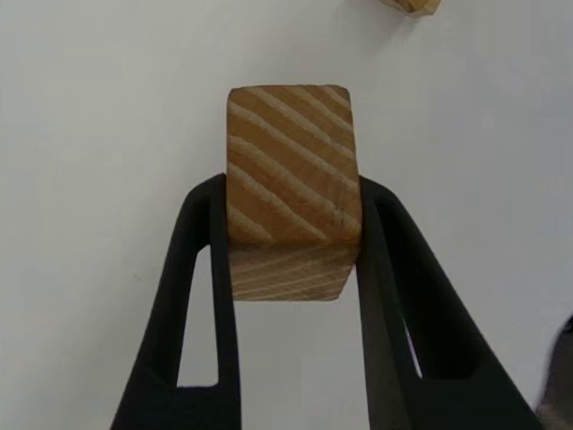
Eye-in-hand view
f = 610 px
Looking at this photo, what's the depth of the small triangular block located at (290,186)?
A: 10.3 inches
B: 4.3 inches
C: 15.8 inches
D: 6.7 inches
B
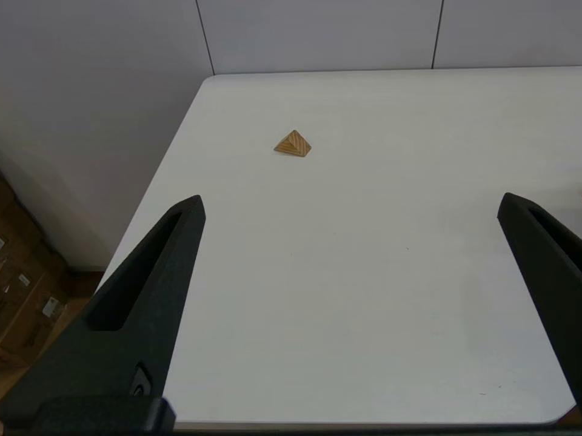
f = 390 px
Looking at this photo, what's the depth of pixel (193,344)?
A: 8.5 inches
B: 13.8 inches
B
